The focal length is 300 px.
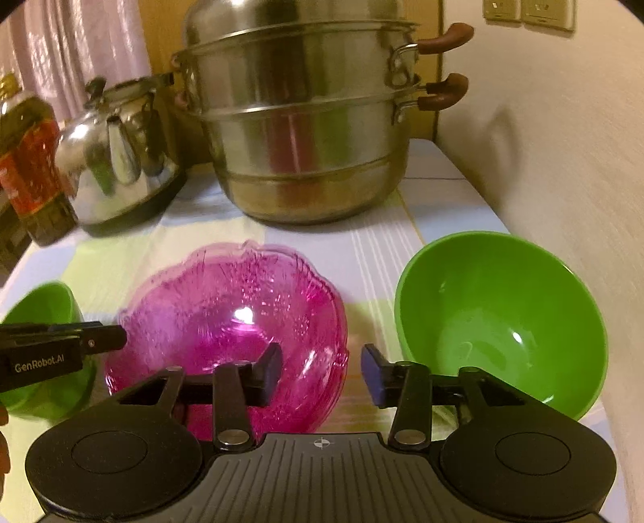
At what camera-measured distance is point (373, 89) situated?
9.10 inches

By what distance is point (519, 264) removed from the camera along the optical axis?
0.631 feet

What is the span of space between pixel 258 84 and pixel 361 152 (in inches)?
4.70

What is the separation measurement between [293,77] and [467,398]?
258mm

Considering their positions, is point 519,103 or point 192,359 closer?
point 192,359

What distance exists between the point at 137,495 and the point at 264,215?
0.32 meters

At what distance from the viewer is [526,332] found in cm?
19.2

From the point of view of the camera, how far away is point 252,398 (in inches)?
3.50

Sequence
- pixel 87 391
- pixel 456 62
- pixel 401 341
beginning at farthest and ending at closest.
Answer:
pixel 456 62
pixel 87 391
pixel 401 341

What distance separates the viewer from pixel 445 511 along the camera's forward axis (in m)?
0.04

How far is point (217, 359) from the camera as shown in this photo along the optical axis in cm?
22.4

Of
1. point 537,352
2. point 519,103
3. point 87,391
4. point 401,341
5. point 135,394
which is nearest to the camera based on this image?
point 135,394

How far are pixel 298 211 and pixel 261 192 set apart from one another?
44 millimetres

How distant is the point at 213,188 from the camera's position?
440mm

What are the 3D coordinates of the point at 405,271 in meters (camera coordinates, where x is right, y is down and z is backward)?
(0.052, -0.004, -0.179)

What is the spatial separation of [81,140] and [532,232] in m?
0.61

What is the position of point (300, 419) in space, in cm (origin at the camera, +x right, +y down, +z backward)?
(-1.1, 8.0, -15.6)

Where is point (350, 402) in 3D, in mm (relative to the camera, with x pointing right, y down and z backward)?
(21, 90, -203)

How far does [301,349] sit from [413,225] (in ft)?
0.69

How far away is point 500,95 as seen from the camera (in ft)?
0.92

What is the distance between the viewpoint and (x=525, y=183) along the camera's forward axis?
0.28 m

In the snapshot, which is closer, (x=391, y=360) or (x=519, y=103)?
(x=391, y=360)
